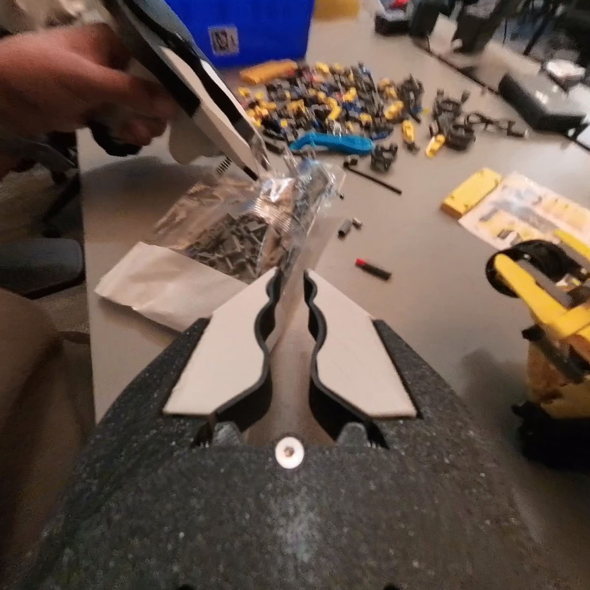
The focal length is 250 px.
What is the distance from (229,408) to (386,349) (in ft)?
0.170

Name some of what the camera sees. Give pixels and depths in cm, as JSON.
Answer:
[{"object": "bag", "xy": [242, 229], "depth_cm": 18.2}, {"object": "model", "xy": [549, 319], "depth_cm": 11.5}]

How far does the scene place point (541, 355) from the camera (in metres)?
0.144

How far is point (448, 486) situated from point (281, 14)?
548 millimetres

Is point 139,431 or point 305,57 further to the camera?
point 305,57

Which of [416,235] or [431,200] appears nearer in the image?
[416,235]

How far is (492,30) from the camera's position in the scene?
0.450m

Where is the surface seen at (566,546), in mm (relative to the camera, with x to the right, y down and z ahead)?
(143, 133, 131)

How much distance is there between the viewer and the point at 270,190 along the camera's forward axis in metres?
0.199

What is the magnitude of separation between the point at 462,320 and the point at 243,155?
223mm

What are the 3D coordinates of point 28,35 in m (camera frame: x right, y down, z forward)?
(-0.186, -0.181, 0.173)

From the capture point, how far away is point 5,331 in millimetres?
151

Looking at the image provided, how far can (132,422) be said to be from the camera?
0.200 ft

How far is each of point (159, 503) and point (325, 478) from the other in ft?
0.100

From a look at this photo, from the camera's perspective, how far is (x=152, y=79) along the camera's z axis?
0.185 m

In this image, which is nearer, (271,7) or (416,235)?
(416,235)

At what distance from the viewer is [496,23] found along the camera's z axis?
435 millimetres

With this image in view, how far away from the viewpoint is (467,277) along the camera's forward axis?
215 millimetres
